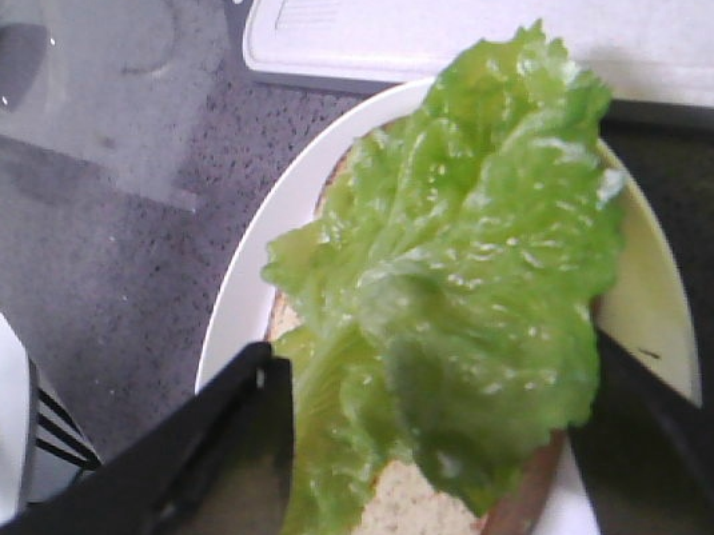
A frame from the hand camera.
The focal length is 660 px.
If you stood in front of the camera facing into its lens, which hand would be on the side of the lettuce: right or left? Left.
Suppose the planner mirrors the frame horizontally. Which side, left or right, holds the lettuce? Left.
